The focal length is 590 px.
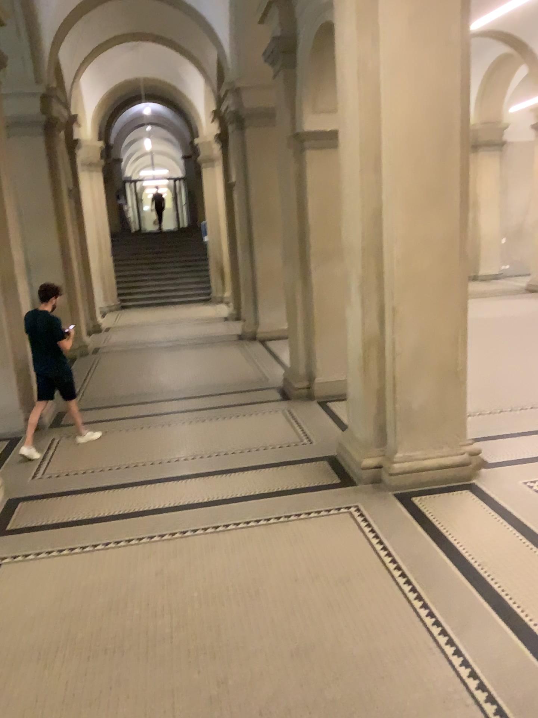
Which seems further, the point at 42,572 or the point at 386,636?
the point at 42,572

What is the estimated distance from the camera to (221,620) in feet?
11.2

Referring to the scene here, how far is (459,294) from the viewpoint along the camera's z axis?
477cm

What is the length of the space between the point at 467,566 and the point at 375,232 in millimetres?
2504

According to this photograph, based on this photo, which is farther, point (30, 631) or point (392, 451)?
point (392, 451)

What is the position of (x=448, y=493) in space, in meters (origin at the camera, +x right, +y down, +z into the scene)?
(1.44, 1.10, 4.79)

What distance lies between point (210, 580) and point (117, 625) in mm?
636

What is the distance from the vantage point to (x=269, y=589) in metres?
3.69

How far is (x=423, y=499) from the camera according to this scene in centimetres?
473

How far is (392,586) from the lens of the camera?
11.9 ft

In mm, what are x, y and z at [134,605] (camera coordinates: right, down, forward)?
(-824, 1511, 3611)

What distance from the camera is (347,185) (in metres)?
4.77

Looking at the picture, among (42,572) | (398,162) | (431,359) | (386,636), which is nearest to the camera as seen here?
(386,636)

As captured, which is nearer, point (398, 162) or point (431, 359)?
point (398, 162)

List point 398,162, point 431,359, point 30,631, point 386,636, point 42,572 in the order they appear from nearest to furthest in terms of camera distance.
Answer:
point 386,636 < point 30,631 < point 42,572 < point 398,162 < point 431,359

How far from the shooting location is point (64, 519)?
469cm

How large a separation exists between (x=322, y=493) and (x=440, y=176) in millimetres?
2680

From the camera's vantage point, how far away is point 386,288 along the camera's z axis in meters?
4.66

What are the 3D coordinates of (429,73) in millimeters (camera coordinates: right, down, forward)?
(1157, -2069, 4336)

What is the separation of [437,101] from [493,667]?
12.2 feet

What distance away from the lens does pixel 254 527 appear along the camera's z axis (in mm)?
4438

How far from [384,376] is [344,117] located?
6.82 ft

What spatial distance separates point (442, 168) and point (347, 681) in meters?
3.55
